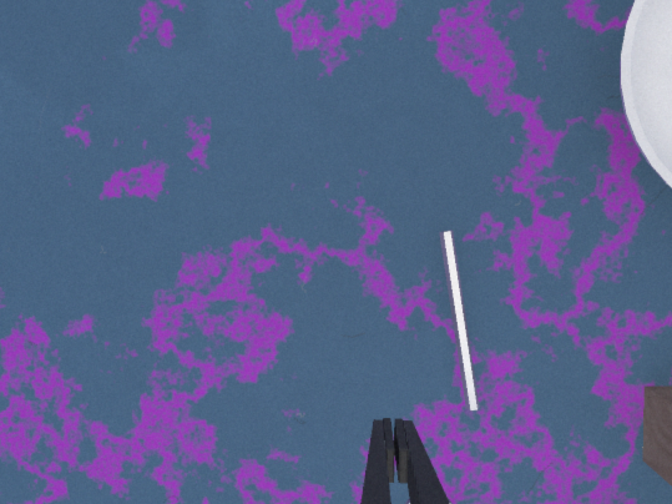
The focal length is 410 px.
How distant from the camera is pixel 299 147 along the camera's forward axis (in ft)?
0.55

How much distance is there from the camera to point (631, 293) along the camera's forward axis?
0.523ft

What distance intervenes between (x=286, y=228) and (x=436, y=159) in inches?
2.68

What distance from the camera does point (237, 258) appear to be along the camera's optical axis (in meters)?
0.17

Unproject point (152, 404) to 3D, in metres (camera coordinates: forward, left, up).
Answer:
(0.182, 0.080, -0.067)

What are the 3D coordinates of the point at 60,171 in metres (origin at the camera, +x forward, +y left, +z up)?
(0.179, 0.118, 0.035)

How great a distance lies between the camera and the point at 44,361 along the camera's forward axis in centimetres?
18.6

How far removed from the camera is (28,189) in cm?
18.1

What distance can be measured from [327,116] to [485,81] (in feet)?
0.21

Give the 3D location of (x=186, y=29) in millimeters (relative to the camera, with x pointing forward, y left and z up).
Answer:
(170, 62, 92)

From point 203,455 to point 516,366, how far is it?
13.9 centimetres

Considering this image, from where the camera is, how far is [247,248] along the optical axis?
0.570ft

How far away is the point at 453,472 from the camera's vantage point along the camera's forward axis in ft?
0.56

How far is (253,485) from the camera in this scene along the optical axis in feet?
0.59

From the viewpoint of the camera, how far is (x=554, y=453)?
0.17 metres
